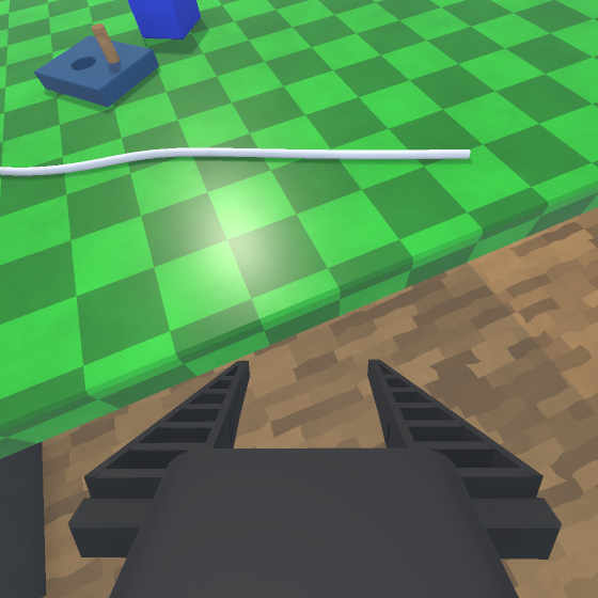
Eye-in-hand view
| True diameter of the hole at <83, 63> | 0.020m |
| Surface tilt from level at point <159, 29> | 90 deg |
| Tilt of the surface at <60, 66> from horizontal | 0 deg |
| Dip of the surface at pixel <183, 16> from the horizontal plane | 89 deg |
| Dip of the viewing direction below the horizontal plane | 60 deg |
